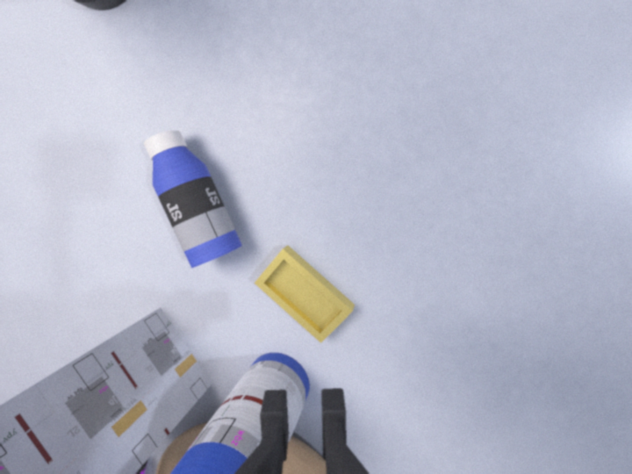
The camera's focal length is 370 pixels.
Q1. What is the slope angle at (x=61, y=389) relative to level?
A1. Approx. 90 degrees.

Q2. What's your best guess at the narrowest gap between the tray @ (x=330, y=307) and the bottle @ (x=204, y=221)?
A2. Approx. 0.028 m.

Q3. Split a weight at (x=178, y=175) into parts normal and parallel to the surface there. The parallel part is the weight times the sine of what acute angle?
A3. Approx. 30 degrees.

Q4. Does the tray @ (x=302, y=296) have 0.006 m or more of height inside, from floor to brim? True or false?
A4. True.

